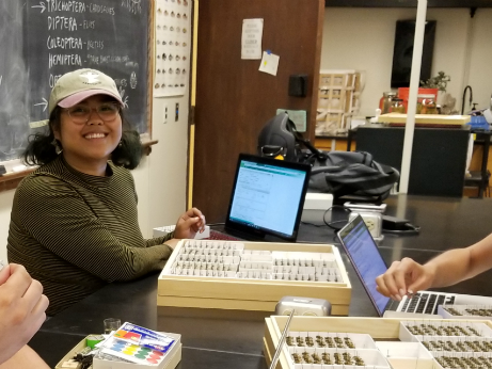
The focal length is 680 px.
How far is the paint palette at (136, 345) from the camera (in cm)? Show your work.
Edges: (100, 341), (172, 353)
Actual size ≈ 12.9 cm
Size in the image = √((172 - 100)² + (353 - 341)²) = 73 px
Distance from the camera = focal length × actual size / size in the image = 680 × 12.9 / 73 = 120.2 cm
